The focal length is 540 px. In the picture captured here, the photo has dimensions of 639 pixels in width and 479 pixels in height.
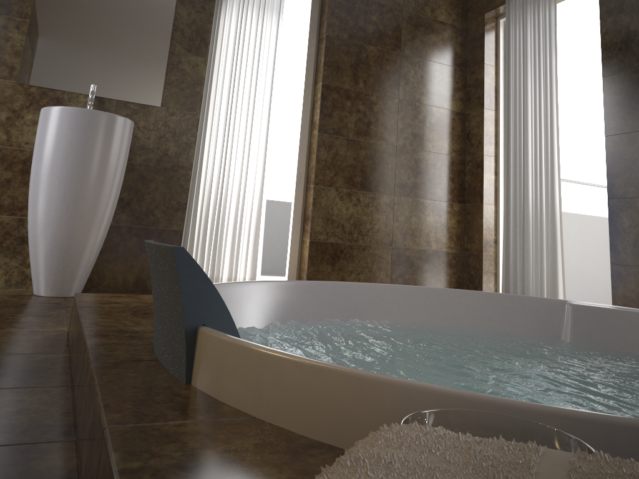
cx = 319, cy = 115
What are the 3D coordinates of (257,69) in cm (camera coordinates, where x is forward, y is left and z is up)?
(352, 40, 30)

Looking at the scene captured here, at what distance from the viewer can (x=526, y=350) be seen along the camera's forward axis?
5.49ft

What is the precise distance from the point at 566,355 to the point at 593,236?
8.23ft

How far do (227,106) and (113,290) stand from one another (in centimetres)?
123

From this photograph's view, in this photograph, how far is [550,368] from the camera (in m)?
1.40

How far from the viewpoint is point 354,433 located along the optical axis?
63 centimetres

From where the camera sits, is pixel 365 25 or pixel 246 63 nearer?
pixel 246 63

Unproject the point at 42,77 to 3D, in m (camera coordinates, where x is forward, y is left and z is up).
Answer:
(2.99, 1.53, 0.21)

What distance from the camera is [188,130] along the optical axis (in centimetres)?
329

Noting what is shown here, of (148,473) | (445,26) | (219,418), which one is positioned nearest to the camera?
(148,473)

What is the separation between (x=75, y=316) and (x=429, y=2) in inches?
137

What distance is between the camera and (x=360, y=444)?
1.23 feet

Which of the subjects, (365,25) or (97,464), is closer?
(97,464)

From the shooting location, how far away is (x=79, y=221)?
2.58 metres

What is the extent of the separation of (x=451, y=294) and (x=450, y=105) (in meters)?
2.24

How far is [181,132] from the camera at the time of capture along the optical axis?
3270mm

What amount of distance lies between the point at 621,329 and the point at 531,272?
159 cm

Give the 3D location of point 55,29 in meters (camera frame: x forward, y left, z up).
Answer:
(3.06, 1.50, 0.49)

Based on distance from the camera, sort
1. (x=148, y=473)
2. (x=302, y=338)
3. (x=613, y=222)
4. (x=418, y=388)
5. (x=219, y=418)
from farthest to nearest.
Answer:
(x=613, y=222)
(x=302, y=338)
(x=219, y=418)
(x=418, y=388)
(x=148, y=473)

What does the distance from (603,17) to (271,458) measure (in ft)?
11.0

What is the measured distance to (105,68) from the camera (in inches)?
123

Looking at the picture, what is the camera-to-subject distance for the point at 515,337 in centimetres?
192
